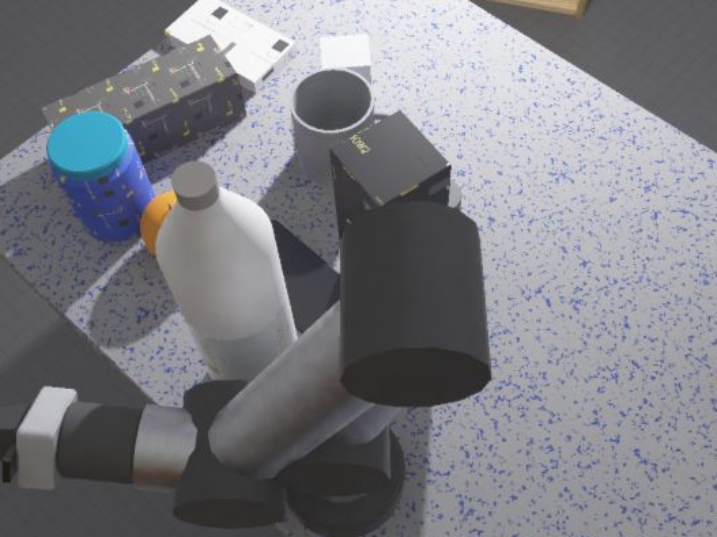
### Please identify which of the bottle seen at (225, 275) and the mug seen at (329, 110) is nearest the camera.
The bottle.

### Please identify which of the box seen at (236, 40) and the jar seen at (99, 174) is nearest the camera.
The jar.

### Please identify which of the spot at (94, 108) and the spot at (2, 428) is nearest the camera.
The spot at (2, 428).

### Please identify which of the spot at (452, 365) and the spot at (108, 91) is nearest the camera.
The spot at (452, 365).

